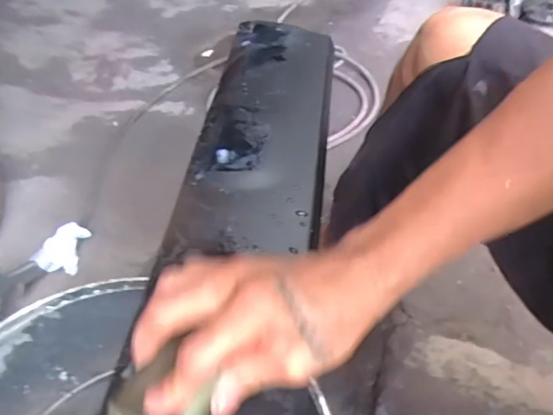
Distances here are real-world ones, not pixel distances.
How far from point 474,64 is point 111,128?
3.033ft

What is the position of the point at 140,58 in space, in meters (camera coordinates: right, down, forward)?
(-0.376, -0.414, 1.386)

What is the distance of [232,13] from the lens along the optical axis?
1.514 meters

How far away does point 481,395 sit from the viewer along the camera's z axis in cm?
67.0

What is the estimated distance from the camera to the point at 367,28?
147.6cm

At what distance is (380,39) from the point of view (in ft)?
4.653

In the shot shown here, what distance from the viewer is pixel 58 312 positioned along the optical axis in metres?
0.419

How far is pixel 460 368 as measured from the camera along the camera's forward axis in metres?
0.703

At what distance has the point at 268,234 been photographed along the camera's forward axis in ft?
1.409

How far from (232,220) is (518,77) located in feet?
0.908

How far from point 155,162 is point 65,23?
69.4 cm

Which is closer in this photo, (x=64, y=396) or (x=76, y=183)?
(x=64, y=396)

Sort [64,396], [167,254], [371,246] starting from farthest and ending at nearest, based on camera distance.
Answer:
[64,396] → [167,254] → [371,246]

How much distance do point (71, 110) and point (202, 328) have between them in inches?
42.33

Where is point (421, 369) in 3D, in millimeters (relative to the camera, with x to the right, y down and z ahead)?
(204, 228, 703)

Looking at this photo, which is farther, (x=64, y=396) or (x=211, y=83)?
(x=211, y=83)

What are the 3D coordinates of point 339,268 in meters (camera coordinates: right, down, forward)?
(0.038, 0.037, 0.304)

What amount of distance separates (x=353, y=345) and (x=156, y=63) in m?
1.233

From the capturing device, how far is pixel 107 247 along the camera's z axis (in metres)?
0.923

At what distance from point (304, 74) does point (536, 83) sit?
334 millimetres

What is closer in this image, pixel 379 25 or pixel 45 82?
pixel 45 82

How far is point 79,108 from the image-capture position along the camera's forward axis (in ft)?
3.992

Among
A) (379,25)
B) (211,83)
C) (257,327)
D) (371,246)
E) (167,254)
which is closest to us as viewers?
(257,327)
